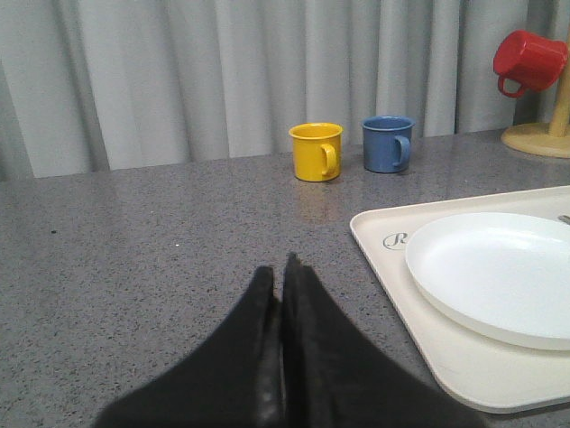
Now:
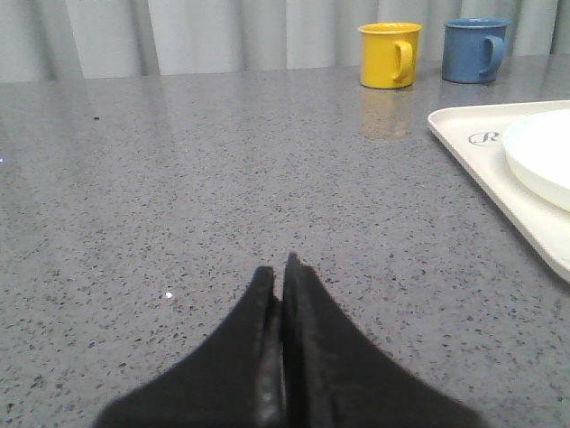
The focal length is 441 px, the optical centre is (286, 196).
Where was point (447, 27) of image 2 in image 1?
[364, 128]
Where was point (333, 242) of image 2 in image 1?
hidden
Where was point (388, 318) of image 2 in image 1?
out of view
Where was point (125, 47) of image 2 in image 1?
[75, 147]
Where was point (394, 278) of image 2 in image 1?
hidden
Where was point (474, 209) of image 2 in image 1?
[385, 320]
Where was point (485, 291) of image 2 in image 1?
hidden
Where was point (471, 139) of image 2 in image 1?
[385, 242]
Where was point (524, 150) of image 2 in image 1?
[424, 256]
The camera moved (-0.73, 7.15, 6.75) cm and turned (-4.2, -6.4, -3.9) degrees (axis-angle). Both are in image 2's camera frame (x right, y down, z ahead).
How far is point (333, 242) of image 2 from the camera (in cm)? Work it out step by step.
In image 1: hidden, so can't triangulate
Depth ~ 25.7 cm
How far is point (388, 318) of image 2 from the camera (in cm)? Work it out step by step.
In image 1: out of view, so can't triangulate
Depth ~ 20.1 cm
